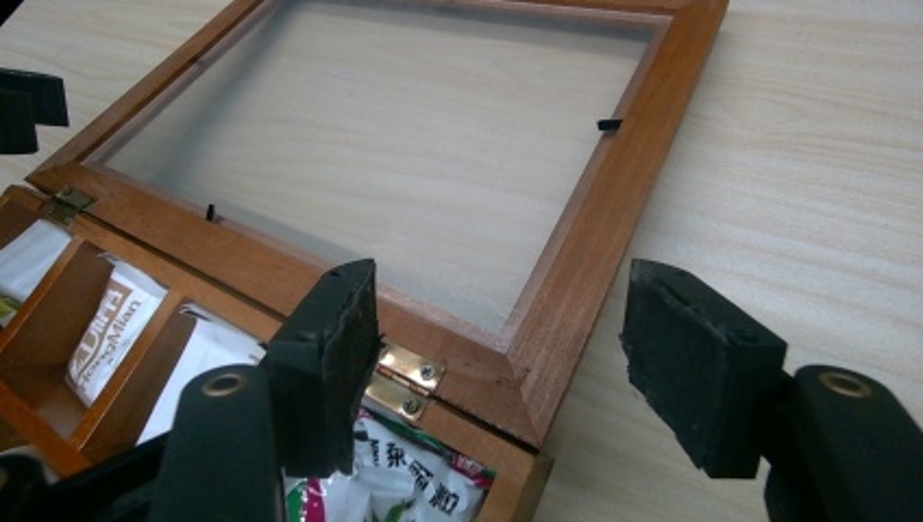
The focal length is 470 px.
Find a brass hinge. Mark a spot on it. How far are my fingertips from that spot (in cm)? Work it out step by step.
Where the fingertips would meet: at (497, 297), depth ≈ 11.2 cm
Brass hinge: at (408, 375), depth ≈ 12.8 cm
Forward = object depth − fingertip depth = 12.8 − 11.2 = 1.6 cm
Right of the fingertips ≈ -2.3 cm
Down from the fingertips ≈ 2.2 cm
Distance = √(forward² + right² + down²) = √(1.6² + (-2.3)² + 2.2²) = 3.6 cm
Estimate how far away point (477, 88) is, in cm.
22.7
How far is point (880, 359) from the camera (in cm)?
14.4
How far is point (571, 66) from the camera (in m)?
0.22
